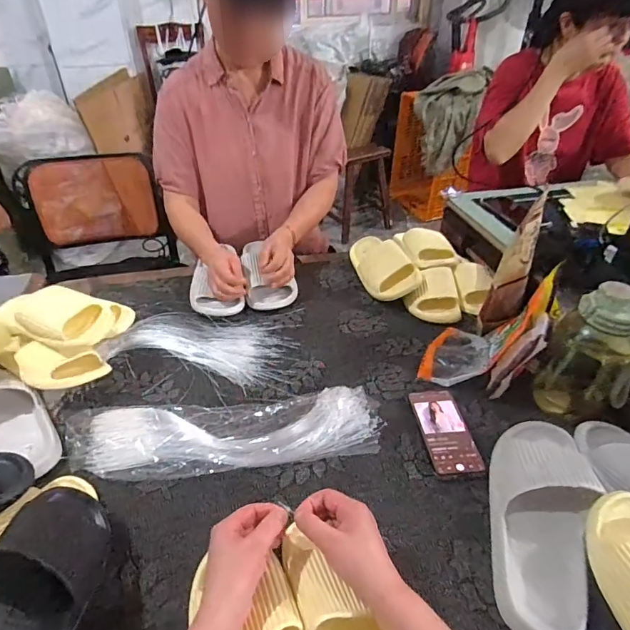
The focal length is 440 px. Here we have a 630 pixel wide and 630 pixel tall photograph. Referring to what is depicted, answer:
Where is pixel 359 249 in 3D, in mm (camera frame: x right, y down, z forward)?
(105, -157, 1079)

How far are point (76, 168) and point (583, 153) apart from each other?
7.067 ft

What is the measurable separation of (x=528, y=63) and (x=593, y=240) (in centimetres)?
62.9

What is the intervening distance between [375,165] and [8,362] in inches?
92.01

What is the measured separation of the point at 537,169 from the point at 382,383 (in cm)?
98.2

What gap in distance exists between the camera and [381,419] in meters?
0.668

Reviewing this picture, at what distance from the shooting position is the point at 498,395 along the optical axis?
2.297 feet

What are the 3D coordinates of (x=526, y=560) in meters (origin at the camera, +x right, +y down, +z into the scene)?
(0.241, 0.282, 0.495)

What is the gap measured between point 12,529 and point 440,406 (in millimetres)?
581

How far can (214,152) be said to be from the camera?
1055 millimetres

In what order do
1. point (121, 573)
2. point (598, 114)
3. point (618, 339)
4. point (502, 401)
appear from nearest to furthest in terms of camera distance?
point (121, 573)
point (618, 339)
point (502, 401)
point (598, 114)

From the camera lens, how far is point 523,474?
0.550 metres

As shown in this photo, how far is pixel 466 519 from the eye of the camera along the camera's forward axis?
55.4 centimetres

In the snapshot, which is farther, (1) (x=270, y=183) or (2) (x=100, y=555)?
(1) (x=270, y=183)

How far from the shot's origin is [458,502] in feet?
1.886

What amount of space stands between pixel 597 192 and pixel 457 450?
0.988 metres

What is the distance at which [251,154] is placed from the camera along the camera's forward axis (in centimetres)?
106.6

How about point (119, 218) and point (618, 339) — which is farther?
point (119, 218)

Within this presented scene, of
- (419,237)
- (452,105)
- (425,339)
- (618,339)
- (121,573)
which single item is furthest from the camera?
(452,105)

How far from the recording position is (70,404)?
0.697m

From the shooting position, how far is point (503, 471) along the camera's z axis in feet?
1.871

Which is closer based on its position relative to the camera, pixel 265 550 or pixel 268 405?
pixel 265 550

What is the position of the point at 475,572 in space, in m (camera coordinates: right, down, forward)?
(0.186, 0.300, 0.499)
